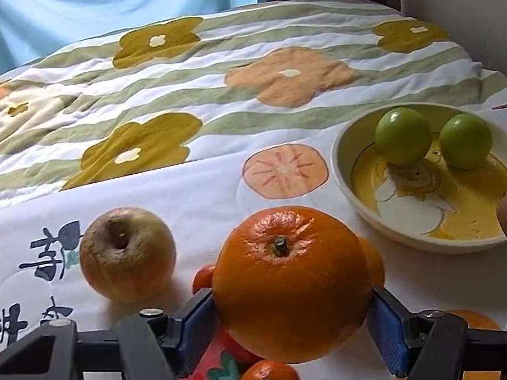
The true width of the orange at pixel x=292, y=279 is 5.1 centimetres.
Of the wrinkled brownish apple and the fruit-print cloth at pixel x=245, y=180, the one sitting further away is the fruit-print cloth.
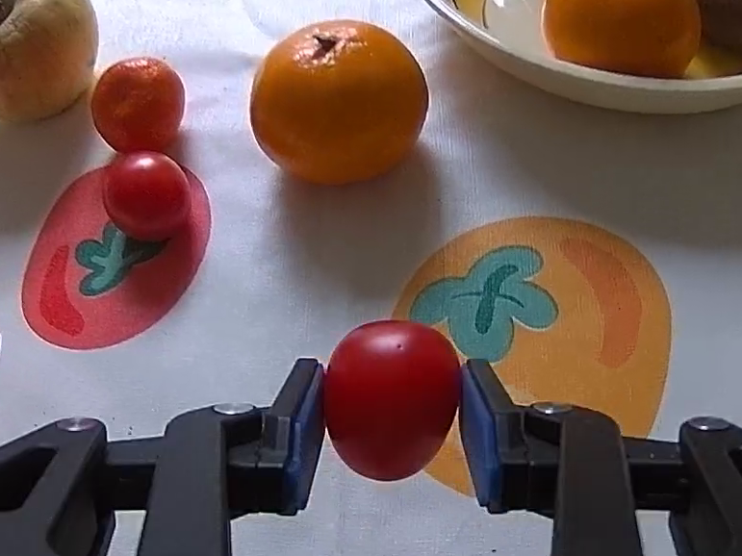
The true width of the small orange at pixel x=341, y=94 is 5.9 centimetres.
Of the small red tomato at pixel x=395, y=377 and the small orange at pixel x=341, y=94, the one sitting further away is the small orange.
